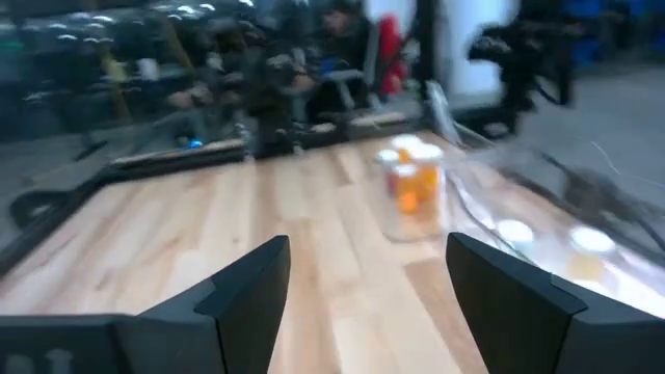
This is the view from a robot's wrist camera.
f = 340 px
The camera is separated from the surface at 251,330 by 7.4 centimeters.
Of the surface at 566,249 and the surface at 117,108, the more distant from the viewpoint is the surface at 117,108.
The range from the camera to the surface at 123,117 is 365.2 centimeters.
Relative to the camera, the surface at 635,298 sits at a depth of 29.0 centimeters.
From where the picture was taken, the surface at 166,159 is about 76.6 centimeters away.
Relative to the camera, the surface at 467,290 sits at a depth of 9.1 centimeters.
